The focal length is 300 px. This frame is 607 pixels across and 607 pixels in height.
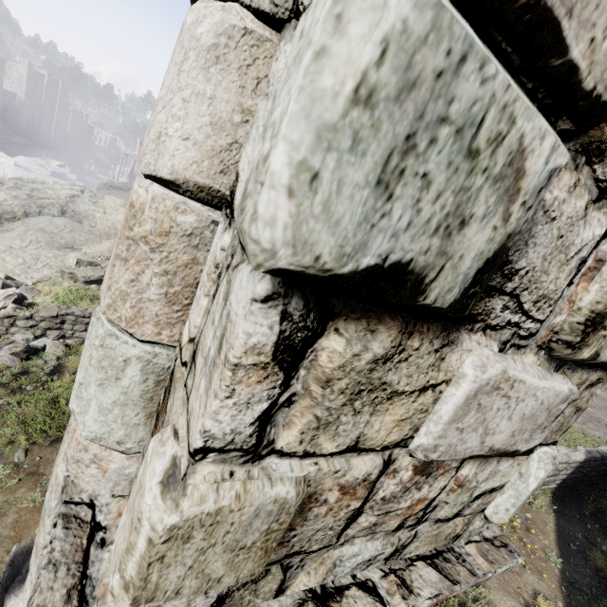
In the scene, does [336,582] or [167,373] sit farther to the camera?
[336,582]

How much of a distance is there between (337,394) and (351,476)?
492 mm

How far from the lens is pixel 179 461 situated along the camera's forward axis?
912 mm

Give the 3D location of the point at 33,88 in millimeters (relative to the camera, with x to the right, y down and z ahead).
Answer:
(-50482, -40190, 56781)

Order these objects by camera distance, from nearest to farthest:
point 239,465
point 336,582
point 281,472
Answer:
point 239,465, point 281,472, point 336,582

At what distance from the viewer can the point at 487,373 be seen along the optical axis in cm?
114

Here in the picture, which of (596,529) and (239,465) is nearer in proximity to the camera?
(239,465)

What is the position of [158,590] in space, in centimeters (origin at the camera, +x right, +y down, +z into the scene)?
(-47, 94, 99)

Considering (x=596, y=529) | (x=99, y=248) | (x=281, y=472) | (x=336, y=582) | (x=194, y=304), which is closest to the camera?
(x=281, y=472)

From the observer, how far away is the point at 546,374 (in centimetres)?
147

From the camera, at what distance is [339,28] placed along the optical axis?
1.59ft

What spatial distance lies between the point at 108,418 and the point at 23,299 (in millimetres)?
8440

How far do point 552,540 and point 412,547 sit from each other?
5.01 metres

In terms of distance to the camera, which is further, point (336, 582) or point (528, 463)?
point (528, 463)

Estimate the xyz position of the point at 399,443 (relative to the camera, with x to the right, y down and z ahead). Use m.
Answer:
(0.40, 0.58, 1.25)

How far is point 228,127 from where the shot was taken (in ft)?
3.55

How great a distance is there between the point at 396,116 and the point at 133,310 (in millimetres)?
1182

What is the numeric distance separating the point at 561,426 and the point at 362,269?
2210 mm

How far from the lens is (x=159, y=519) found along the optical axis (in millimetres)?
863

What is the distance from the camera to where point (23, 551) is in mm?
2385

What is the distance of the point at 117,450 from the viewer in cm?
149

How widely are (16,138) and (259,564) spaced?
260ft

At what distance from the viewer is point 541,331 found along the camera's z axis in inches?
51.2
